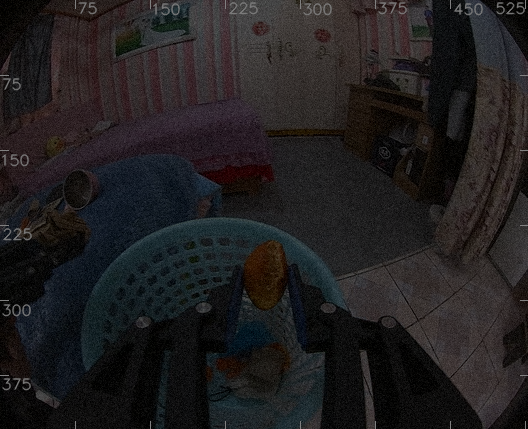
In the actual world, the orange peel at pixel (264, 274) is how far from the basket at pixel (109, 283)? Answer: roughly 0.2 meters
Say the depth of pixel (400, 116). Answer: roughly 1.4 meters
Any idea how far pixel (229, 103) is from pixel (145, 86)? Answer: roughly 1.7 meters
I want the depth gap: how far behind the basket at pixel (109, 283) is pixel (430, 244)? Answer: roughly 0.7 meters
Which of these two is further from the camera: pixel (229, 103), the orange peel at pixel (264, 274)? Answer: pixel (229, 103)
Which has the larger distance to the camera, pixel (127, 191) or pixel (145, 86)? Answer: pixel (145, 86)
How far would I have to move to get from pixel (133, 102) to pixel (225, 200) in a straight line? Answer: roughly 2.5 meters
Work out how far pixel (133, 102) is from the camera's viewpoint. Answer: roughly 2.2 meters
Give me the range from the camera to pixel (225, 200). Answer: roughly 1.2 meters
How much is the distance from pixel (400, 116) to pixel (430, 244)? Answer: roughly 1.2 meters
